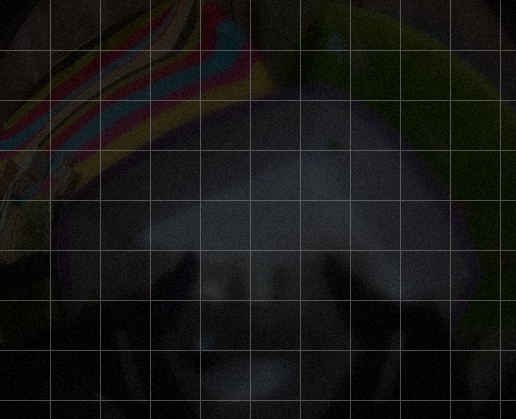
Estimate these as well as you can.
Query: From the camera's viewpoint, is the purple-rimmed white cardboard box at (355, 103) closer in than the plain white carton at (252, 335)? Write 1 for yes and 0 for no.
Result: 0
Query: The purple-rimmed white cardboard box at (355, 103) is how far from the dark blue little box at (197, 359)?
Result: That's roughly 27.0 cm.
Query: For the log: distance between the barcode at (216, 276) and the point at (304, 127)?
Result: Straight line: 18.5 cm.
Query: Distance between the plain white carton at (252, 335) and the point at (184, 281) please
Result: I'd say 6.9 cm.
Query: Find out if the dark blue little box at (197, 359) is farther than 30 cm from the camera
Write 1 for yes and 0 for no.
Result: 0
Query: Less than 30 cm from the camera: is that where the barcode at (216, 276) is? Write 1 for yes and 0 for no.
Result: 1
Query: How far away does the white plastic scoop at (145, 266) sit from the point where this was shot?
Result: 16.7 cm from the camera.
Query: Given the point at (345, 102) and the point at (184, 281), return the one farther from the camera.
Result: I think the point at (345, 102).
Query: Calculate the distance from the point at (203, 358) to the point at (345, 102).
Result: 26.8 cm or so.
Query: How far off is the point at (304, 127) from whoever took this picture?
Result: The point at (304, 127) sits about 21.7 cm away.
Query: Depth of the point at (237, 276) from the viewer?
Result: Approximately 16.0 cm.
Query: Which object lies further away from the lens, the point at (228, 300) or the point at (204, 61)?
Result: The point at (204, 61), by depth.
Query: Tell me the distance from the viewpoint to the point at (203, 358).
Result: Close to 12.1 cm.
